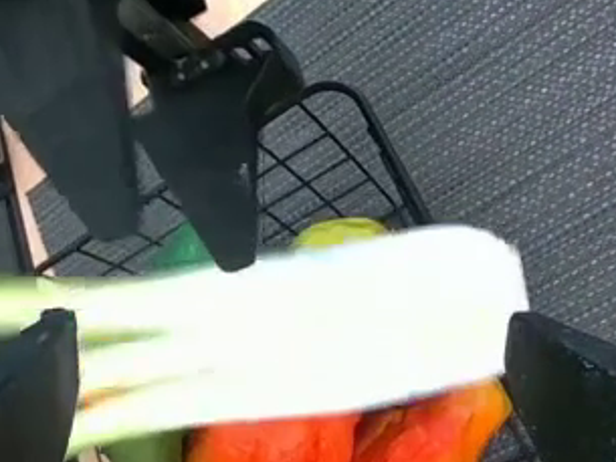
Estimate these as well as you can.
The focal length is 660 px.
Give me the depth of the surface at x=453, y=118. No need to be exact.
about 40 centimeters

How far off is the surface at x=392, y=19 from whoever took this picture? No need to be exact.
about 43 centimeters

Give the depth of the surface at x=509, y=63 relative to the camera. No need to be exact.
about 40 centimeters

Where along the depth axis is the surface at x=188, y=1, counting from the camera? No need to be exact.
about 21 centimeters

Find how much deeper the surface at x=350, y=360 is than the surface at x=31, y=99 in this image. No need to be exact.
about 9 centimeters

